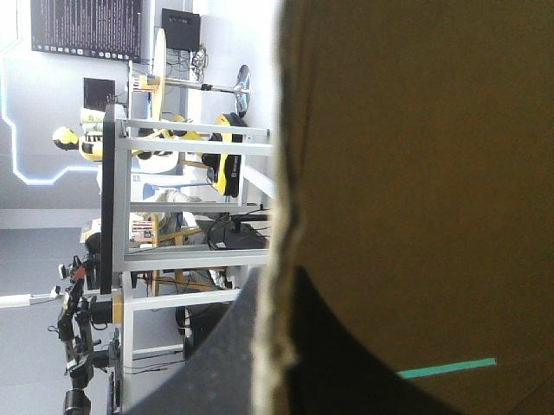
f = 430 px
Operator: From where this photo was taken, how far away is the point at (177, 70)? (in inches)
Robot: 223.5 in from the camera.
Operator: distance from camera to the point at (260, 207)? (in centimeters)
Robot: I'd estimate 332.7 cm.
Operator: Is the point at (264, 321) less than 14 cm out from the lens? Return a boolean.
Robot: true
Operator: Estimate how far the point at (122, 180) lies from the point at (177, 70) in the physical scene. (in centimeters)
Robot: The distance is about 405.5 cm.
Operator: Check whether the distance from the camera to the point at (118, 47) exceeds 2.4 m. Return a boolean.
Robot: true
